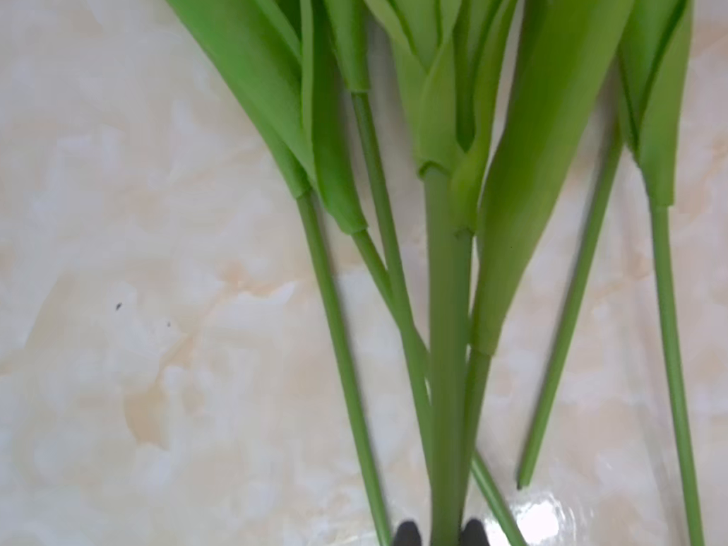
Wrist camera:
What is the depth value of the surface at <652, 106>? 124 millimeters.
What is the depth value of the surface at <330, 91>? 140 millimeters.
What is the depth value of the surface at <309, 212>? 156 millimeters.
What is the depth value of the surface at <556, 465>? 159 millimeters.
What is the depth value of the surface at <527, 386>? 157 millimeters.
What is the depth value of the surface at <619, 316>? 152 millimeters.
